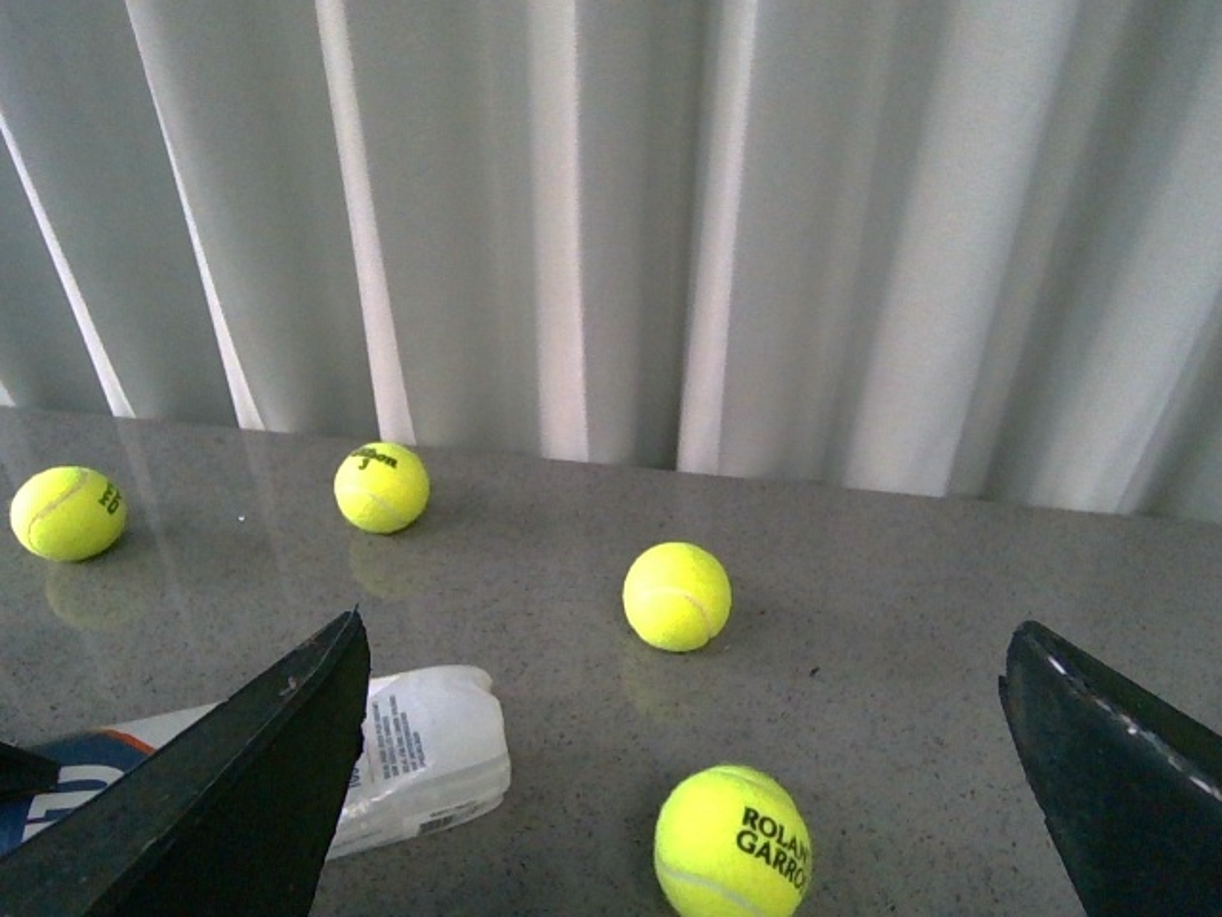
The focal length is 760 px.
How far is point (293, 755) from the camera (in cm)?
8.0
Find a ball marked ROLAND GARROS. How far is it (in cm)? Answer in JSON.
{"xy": [732, 845], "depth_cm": 30.0}
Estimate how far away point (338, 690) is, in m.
0.089
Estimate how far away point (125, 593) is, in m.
0.520
